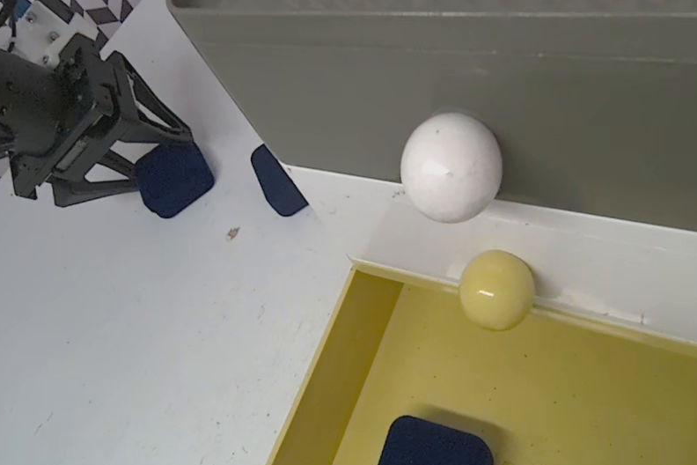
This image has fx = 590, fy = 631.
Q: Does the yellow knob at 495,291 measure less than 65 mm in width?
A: Yes.
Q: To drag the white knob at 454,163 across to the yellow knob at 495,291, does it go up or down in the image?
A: Down.
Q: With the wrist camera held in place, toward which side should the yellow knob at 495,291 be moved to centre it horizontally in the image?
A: Left.
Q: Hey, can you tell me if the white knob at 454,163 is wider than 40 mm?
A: No.
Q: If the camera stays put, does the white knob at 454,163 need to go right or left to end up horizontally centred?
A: Left.
